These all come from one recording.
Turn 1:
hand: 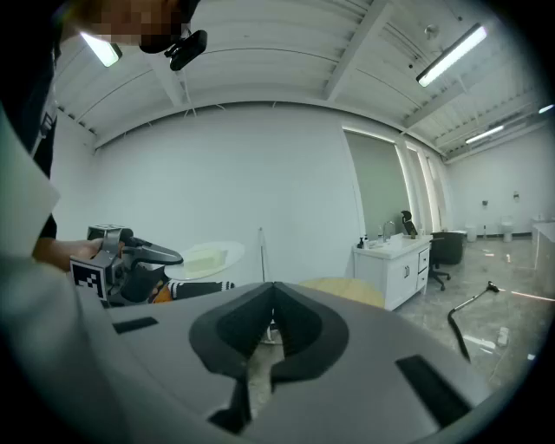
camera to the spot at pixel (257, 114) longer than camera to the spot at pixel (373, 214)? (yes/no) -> No.
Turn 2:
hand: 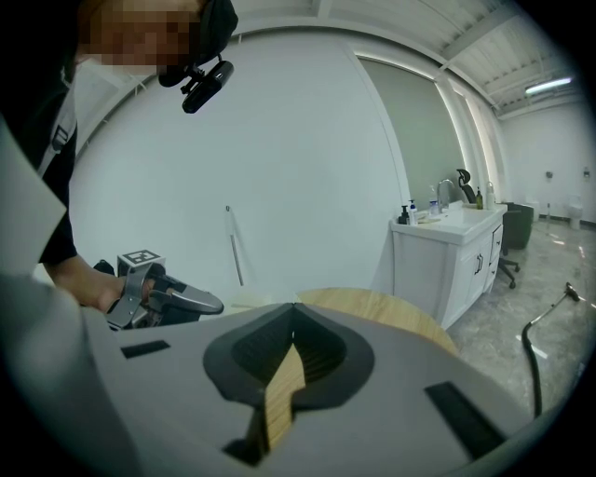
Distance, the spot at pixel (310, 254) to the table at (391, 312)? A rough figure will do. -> 0.6 m.
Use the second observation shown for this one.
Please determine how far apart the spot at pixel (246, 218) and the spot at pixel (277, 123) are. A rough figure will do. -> 0.6 m.
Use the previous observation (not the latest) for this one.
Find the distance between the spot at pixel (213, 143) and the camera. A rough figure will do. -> 1.3 m.
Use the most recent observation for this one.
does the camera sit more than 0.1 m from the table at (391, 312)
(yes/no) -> Yes.
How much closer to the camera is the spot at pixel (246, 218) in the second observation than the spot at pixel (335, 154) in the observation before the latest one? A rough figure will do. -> 0.7 m.
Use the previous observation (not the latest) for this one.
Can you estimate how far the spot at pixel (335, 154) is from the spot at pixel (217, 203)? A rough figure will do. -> 1.5 m.
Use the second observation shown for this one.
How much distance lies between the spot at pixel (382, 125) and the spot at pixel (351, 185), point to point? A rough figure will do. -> 0.5 m.
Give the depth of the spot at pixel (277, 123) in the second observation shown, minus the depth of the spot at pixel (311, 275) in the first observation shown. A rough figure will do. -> -0.5 m.
